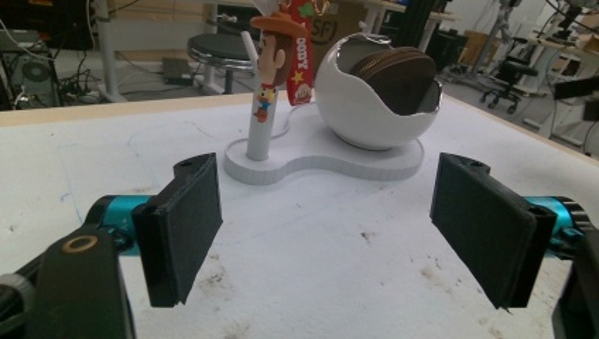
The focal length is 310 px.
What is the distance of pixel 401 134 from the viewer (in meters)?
0.304

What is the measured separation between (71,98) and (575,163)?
1.945m

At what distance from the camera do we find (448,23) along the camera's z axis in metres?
3.591

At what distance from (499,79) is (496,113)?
66.8 cm

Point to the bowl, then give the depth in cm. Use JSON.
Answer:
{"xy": [368, 120], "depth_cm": 29.7}

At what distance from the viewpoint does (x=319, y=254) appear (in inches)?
8.46

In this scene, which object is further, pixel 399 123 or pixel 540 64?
pixel 540 64

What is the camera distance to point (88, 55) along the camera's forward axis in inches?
75.85

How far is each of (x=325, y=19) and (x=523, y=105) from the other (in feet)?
7.676

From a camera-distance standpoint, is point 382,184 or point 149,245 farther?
point 382,184

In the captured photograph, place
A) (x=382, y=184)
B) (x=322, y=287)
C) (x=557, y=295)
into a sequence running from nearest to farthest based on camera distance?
1. (x=322, y=287)
2. (x=557, y=295)
3. (x=382, y=184)

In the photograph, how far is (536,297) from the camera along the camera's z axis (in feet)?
0.735

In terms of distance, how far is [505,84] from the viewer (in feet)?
10.632

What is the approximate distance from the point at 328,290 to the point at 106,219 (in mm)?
150

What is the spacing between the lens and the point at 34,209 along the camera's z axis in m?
0.198

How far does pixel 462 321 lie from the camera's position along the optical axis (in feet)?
0.634

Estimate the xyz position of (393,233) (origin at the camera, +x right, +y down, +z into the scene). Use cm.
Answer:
(7.7, 5.2, 25.0)

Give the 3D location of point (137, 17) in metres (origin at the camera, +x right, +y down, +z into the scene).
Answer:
(-0.904, -0.849, 1.699)
